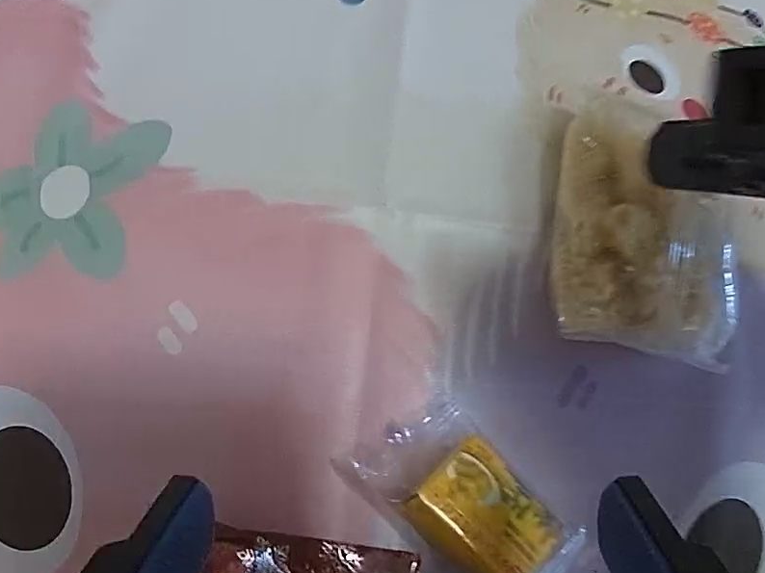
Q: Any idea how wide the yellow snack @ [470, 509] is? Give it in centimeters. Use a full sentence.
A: The yellow snack @ [470, 509] has a width of 2.9 centimetres.
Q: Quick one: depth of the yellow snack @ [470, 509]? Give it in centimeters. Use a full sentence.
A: The camera is separated from the yellow snack @ [470, 509] by 15.5 centimetres.
